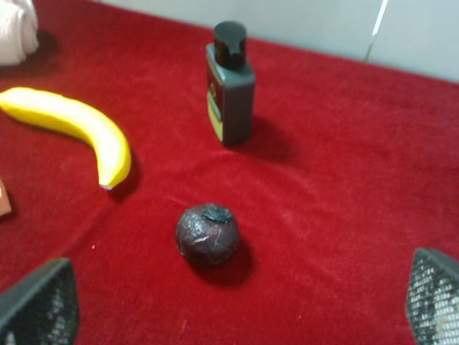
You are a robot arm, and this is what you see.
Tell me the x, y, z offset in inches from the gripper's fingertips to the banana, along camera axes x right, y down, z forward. (-8.4, -4.1, 14.2)
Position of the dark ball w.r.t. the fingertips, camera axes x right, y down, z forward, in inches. (-0.9, 0.7, 9.9)
